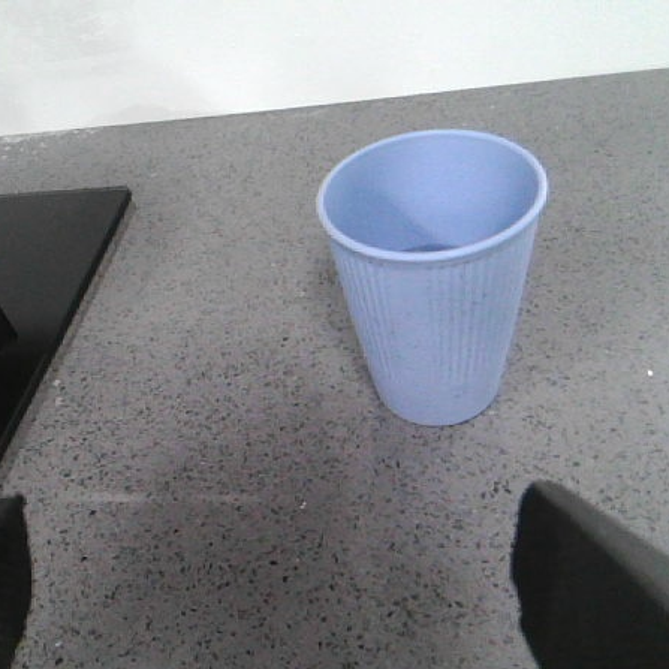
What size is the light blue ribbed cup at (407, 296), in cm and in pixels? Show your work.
Real size ≈ 11.6 cm
Edge pixels: (382, 399), (448, 130)
Size in pixels = √((448 - 382)² + (399 - 130)²) = 277 px
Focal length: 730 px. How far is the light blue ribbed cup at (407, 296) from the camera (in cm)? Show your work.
Distance from the camera = focal length · real size / size in pixels = 730 · 11.6 / 277 = 30.6 cm
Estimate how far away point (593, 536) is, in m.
0.094
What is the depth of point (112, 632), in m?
0.283
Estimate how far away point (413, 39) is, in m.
0.508
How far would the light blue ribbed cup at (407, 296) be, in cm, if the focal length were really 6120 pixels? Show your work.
Distance from the camera = focal length · real size / size in pixels = 6120 · 11.6 / 277 = 256.3 cm
